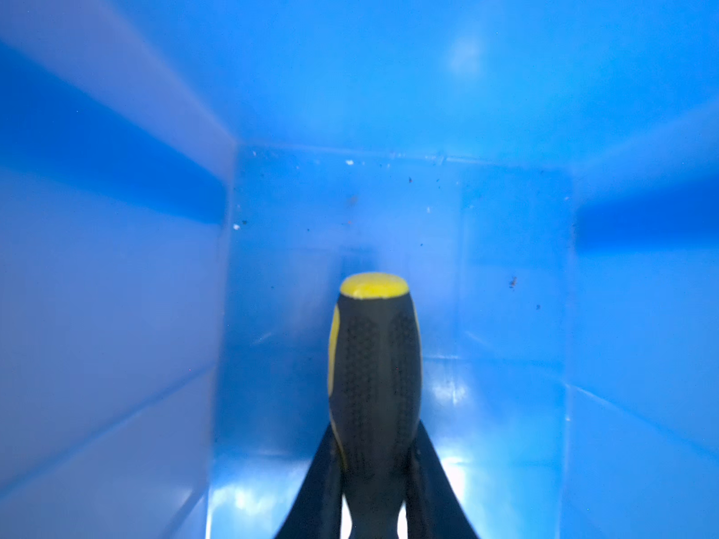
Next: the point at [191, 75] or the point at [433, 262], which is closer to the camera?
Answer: the point at [191, 75]
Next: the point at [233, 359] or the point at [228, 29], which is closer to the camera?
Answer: the point at [228, 29]
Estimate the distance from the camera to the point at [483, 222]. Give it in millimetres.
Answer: approx. 107 millimetres
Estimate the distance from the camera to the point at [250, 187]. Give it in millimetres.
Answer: approx. 109 millimetres
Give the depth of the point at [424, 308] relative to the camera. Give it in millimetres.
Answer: approx. 108 millimetres
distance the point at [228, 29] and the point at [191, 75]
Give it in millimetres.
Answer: approx. 19 millimetres
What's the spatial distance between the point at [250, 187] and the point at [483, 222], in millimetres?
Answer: approx. 84 millimetres
